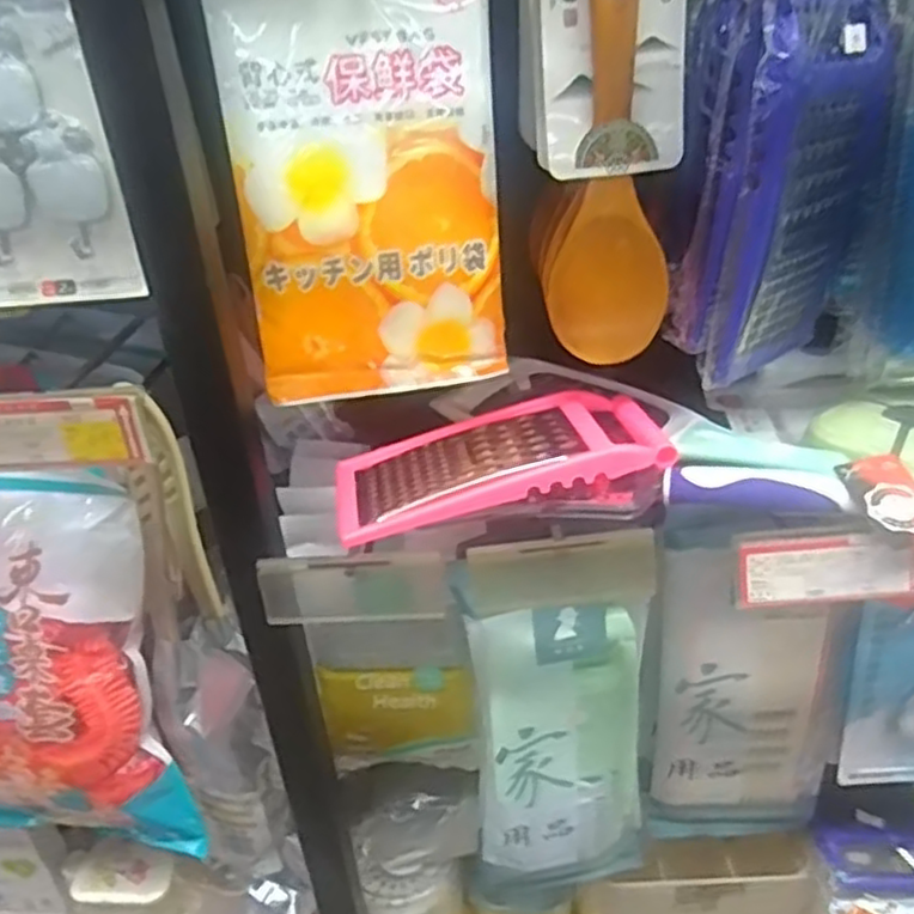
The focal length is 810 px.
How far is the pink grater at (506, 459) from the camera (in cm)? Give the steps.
Endpoints: (336, 489), (677, 450)
Real size ≈ 21.6 cm
Size in pixels = sqrt((677 - 336)^2 + (489 - 450)^2) = 343 px
Distance from the camera = focal length * real size / size in pixels = 810 * 21.6 / 343 = 51.0 cm
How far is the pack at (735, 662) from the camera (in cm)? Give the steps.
Endpoints: (751, 515), (731, 834)
Real size ≈ 24.5 cm
Size in pixels = sqrt((751 - 731)^2 + (834 - 515)^2) = 320 px
Distance from the camera = focal length * real size / size in pixels = 810 * 24.5 / 320 = 62.0 cm
